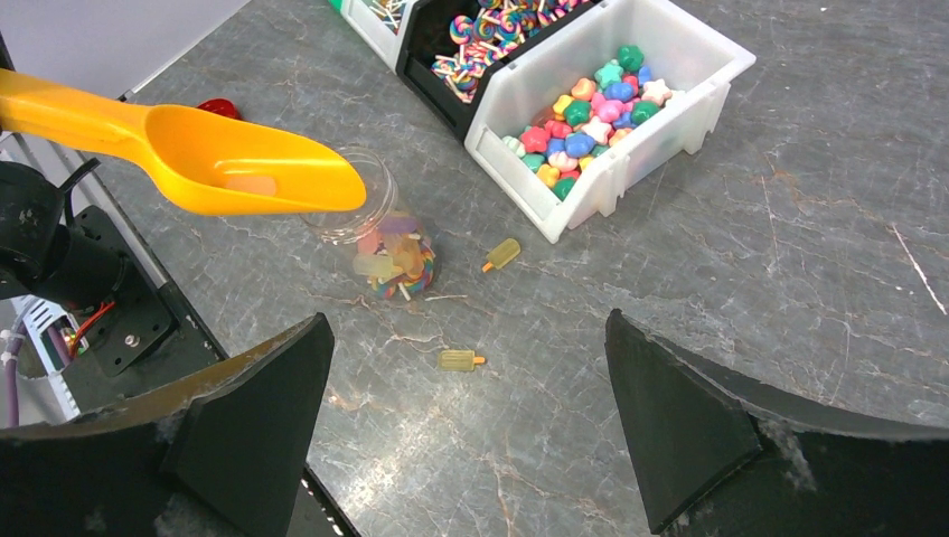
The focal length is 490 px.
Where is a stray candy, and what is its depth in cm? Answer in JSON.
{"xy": [505, 252], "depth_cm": 38.8}
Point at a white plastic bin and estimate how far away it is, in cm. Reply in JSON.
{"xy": [696, 58], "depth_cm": 36.1}
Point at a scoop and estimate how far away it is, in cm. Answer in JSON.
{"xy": [228, 167], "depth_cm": 28.0}
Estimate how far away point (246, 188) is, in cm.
28.0
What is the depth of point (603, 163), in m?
0.317
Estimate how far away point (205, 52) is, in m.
0.586
